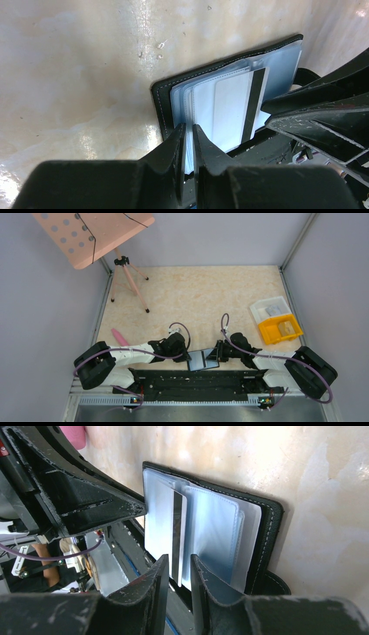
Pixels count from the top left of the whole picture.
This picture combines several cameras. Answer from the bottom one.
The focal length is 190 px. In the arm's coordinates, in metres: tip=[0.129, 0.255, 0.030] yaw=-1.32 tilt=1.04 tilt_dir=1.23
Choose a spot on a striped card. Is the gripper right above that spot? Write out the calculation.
Striped card: at (177, 521)
Going straight down, the gripper lands at: (190, 554)
Error right in the picture ~ -0.014 m
Error up in the picture ~ 0.024 m
Picture right, in the arm's axes = (cos(yaw), sin(yaw)) = (cos(-1.32), sin(-1.32)) = (0.248, -0.969)
Picture up, in the arm's axes = (-sin(yaw), cos(yaw)) = (0.969, 0.248)
Move = error right * picture right + error up * picture up = -0.014 * (0.248, -0.969) + 0.024 * (0.969, 0.248) = (0.020, 0.020) m
New position = tip + move = (0.129, 0.255) + (0.020, 0.020) = (0.149, 0.275) m
Length of the move = sqrt(0.020**2 + 0.020**2) = 0.028 m
Lined up (within 0.02 m)? 0.028 >= 0.02, so no
